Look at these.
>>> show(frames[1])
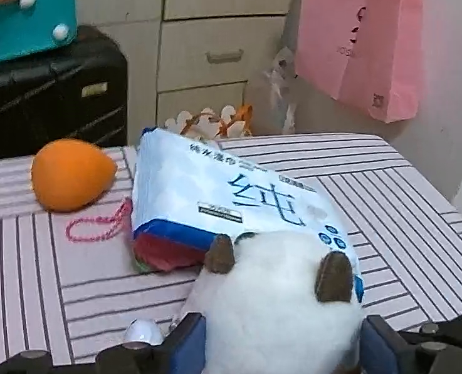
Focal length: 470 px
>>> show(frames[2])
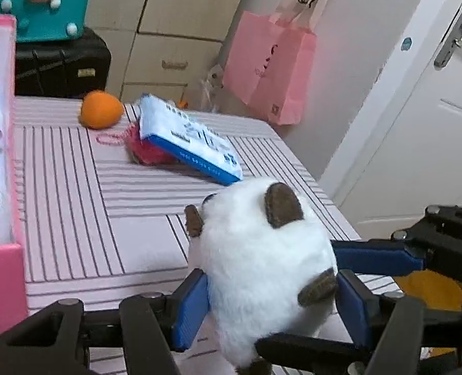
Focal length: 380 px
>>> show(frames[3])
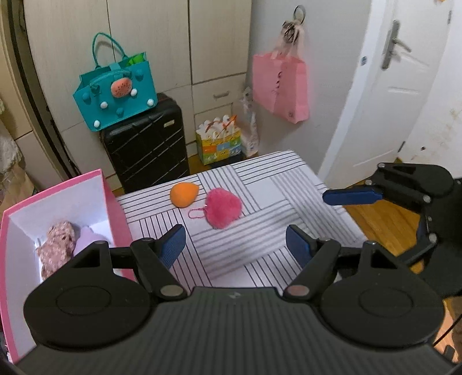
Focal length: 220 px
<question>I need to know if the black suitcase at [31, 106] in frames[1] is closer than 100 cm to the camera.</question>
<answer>Yes.</answer>
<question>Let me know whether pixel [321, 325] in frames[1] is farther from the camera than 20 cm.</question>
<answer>No.</answer>
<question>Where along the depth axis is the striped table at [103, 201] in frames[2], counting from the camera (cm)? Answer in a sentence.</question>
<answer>The striped table at [103, 201] in frames[2] sits about 31.9 cm away.</answer>
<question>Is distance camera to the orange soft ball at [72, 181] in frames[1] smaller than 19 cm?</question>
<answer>No.</answer>
